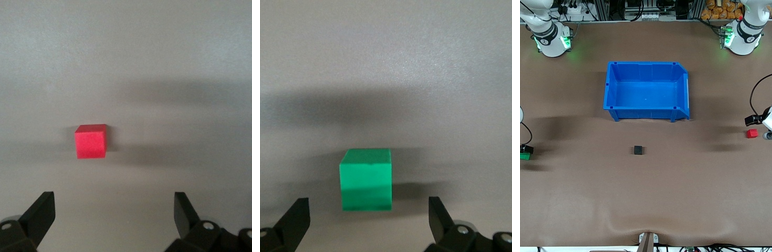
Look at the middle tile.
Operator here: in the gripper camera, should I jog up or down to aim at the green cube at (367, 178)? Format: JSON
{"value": "up"}
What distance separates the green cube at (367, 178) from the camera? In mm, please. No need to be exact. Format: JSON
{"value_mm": 138}
